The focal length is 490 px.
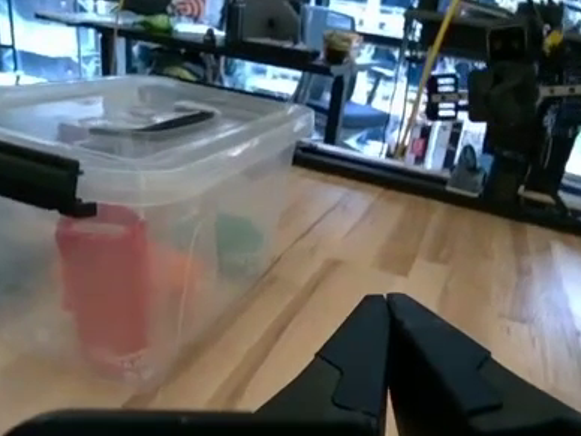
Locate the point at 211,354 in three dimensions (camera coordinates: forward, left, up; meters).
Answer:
(0.369, 0.059, -0.103)

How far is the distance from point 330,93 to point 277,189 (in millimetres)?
2200

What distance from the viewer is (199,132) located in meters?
0.368

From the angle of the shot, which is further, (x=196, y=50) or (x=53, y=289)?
(x=196, y=50)

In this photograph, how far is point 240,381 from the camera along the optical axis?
34.4 cm

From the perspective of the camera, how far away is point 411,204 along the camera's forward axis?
0.721 meters

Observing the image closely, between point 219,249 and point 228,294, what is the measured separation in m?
0.062

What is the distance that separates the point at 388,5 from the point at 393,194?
2.927m

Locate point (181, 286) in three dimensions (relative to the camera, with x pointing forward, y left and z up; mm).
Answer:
(329, 72, -46)

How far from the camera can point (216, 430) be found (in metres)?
0.035

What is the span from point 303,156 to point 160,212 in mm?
580

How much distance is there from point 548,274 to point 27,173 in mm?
534

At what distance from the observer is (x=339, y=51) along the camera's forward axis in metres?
2.256

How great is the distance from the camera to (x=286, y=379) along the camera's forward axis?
0.350 metres

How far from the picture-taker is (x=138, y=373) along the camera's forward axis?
32.9 cm

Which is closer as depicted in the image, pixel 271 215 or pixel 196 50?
pixel 271 215

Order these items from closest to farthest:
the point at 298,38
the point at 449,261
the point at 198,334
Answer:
1. the point at 198,334
2. the point at 449,261
3. the point at 298,38

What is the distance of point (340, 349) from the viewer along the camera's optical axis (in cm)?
7.4

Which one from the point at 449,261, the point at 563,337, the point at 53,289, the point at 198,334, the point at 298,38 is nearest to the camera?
the point at 53,289

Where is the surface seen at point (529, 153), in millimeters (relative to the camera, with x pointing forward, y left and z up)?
(667, -341, 92)

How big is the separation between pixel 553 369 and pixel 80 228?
14.75 inches

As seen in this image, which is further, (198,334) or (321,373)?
(198,334)

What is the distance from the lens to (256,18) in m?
2.377
